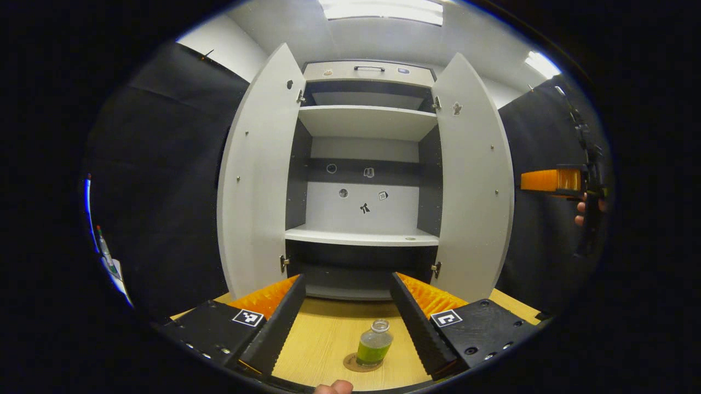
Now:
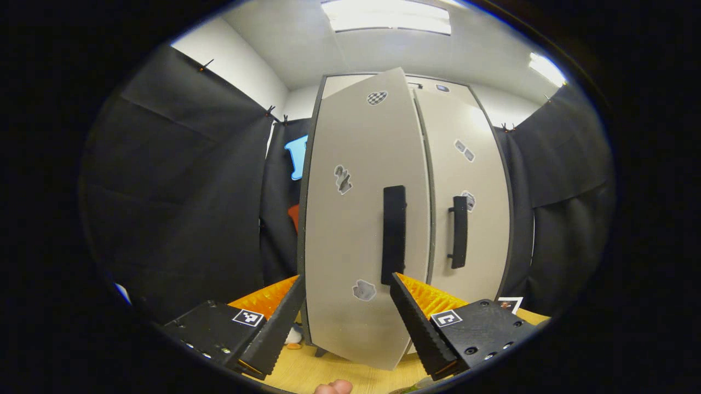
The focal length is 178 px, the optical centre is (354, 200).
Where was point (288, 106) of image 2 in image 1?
hidden
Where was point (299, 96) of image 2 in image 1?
hidden
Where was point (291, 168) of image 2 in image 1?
hidden
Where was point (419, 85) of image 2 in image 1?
[384, 67]
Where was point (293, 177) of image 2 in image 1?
hidden
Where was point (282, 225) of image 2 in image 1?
hidden
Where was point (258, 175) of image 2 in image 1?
hidden
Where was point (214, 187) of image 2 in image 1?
[212, 155]
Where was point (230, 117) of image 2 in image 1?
[228, 96]
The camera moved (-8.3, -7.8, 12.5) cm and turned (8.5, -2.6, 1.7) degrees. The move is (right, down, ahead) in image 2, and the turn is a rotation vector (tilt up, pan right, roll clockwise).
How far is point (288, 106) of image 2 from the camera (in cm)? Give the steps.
In image 1: hidden, so can't triangulate
Estimated depth ≈ 199.6 cm
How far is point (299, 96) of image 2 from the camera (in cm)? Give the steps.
In image 1: hidden, so can't triangulate
Estimated depth ≈ 198.5 cm
